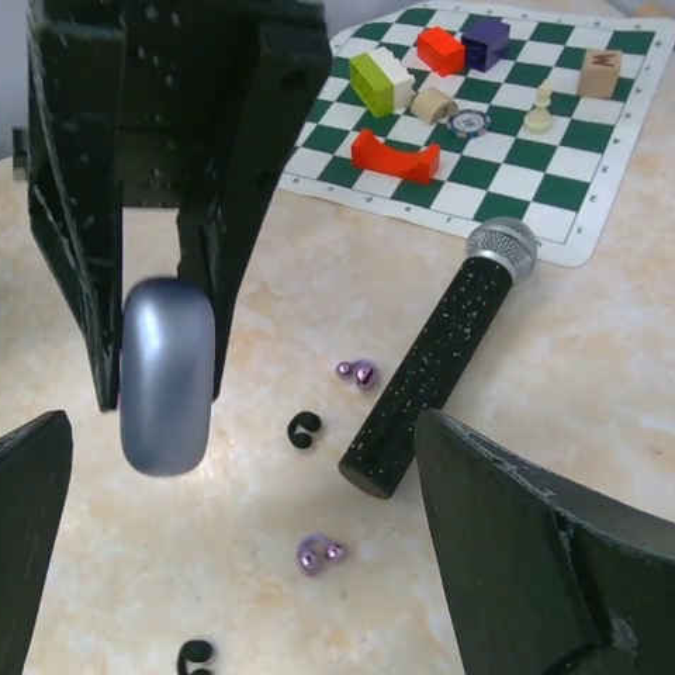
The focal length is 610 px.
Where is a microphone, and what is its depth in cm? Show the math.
Position in the image: (502, 242)
Edges: (415, 339), (463, 369)
Apparent size = sqrt((463 - 415)^2 + (369 - 339)^2) = 57 px
Physical size ≈ 3.7 cm
Depth = focal length * physical size / apparent size = 610 * 3.7 / 57 = 39.6 cm
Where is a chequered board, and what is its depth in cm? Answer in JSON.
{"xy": [539, 179], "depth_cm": 52.0}
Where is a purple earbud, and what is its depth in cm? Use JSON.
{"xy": [315, 542], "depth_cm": 38.8}
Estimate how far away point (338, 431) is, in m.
0.429
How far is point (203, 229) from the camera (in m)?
0.200
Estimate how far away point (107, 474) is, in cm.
44.4
